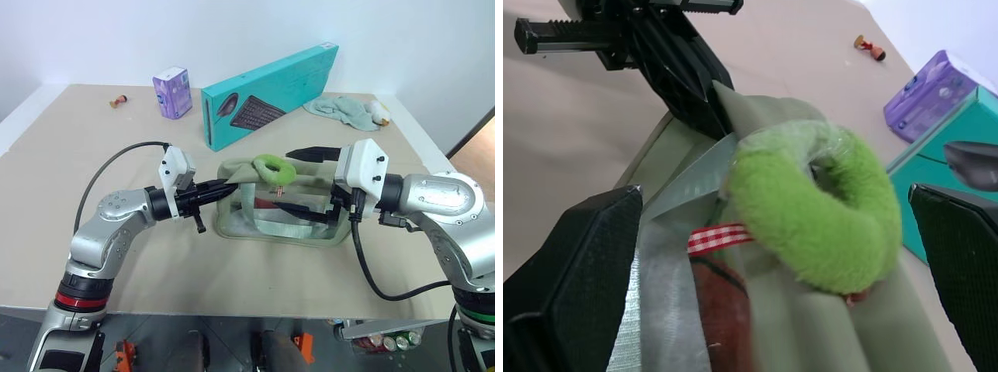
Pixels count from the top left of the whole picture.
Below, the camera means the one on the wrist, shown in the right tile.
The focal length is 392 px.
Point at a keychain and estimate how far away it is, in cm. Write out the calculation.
Pixel: (818, 204)
Edges: (761, 128), (879, 279)
Span in pixels = √((879 − 761)² + (279 − 128)²) = 192 px
Physical span ≈ 5.9 cm
Distance = focal length × physical span / span in pixels = 392 × 5.9 / 192 = 12.0 cm
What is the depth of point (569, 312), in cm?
6.1
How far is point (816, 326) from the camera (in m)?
0.109
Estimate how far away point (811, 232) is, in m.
0.109
